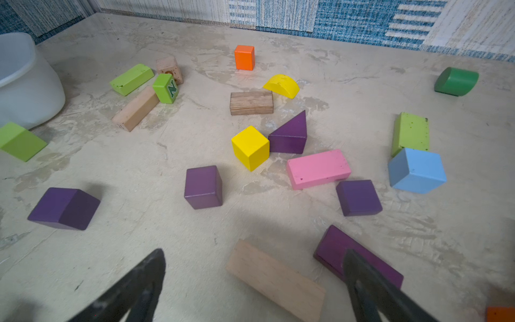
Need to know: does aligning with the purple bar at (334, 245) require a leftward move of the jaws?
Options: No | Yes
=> No
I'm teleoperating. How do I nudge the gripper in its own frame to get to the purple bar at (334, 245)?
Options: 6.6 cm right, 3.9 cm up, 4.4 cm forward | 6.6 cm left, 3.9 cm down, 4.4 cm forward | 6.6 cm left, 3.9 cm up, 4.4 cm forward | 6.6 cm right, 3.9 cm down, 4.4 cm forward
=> 6.6 cm right, 3.9 cm down, 4.4 cm forward
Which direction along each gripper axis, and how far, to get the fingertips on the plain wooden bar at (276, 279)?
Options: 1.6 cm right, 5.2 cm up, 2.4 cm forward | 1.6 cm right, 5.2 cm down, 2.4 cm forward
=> 1.6 cm right, 5.2 cm down, 2.4 cm forward
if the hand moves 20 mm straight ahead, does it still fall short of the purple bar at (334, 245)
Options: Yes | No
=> Yes
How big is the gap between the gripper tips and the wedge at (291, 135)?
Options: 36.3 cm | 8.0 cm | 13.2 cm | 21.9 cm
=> 13.2 cm
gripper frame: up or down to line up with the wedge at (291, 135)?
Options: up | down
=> up
